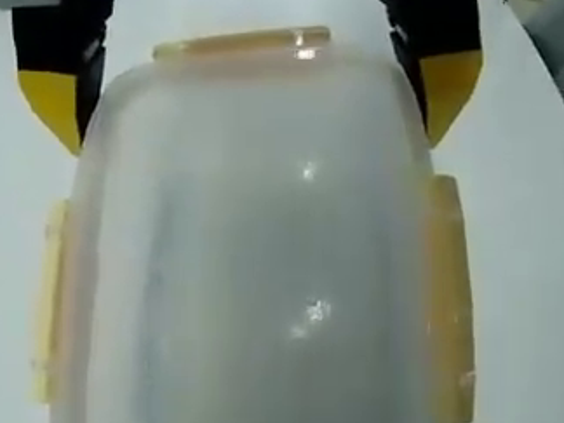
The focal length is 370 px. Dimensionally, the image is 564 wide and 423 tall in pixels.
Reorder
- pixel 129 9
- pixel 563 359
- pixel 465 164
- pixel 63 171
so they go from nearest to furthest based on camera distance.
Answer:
pixel 563 359, pixel 465 164, pixel 63 171, pixel 129 9

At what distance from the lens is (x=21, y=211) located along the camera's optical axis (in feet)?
0.648

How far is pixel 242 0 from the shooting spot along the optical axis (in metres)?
0.253

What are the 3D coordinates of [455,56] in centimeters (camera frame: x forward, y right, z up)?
(9.2, 5.0, 4.7)

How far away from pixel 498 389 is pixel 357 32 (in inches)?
8.80

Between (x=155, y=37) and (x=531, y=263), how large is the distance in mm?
281

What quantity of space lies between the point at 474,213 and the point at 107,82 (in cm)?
24.4

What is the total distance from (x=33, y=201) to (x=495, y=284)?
0.267 metres

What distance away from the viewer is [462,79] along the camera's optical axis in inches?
3.82

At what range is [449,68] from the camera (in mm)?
95

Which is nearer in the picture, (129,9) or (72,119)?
(72,119)

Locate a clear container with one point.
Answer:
(255, 324)

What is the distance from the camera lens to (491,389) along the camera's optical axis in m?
0.133

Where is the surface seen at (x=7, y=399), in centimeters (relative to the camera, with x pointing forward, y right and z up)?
(14.9, -15.9, -10.0)

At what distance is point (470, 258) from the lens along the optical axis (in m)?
0.159

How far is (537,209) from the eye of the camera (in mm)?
166

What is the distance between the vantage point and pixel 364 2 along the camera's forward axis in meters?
0.241

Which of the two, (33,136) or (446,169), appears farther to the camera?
(33,136)
